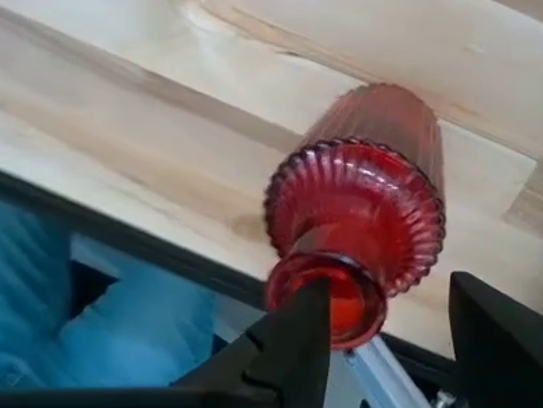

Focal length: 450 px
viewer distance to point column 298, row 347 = 70 mm
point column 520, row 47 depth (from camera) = 180 mm
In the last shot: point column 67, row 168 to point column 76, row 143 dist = 19 mm
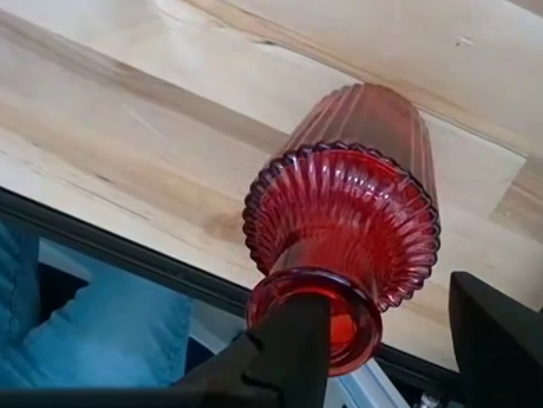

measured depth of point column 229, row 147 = 226 mm
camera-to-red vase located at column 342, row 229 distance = 118 mm
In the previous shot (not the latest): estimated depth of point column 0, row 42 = 259 mm
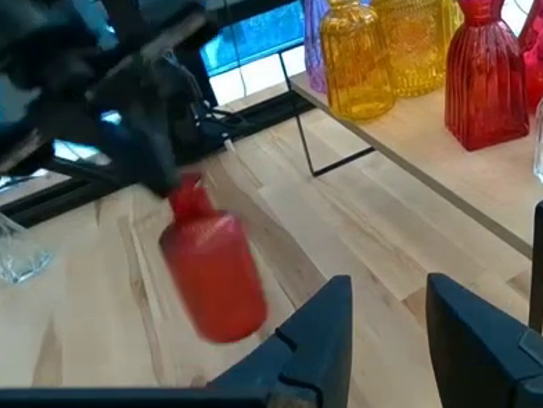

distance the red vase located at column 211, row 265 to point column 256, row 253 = 228 mm
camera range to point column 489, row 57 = 299 mm
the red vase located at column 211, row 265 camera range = 318 mm
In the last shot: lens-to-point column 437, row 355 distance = 89 mm
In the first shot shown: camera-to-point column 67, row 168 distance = 282 mm
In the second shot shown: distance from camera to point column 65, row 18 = 220 mm
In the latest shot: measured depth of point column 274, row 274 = 505 mm
